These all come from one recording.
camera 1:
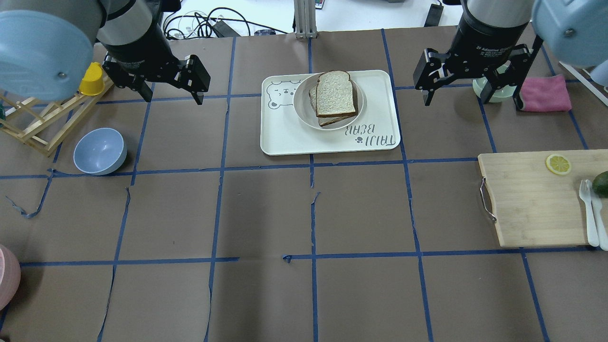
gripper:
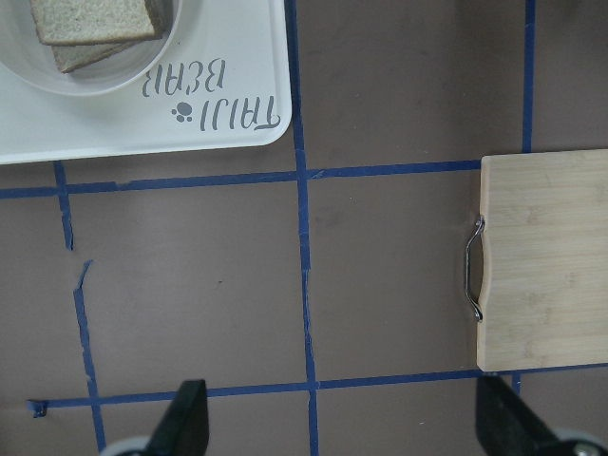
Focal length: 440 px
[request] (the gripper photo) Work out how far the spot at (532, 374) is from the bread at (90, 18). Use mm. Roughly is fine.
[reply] 589mm
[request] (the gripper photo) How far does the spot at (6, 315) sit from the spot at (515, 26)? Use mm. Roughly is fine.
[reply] 606mm
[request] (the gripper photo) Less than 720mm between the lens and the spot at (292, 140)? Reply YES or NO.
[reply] YES
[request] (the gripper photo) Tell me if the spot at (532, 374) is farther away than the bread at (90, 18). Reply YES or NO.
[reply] YES
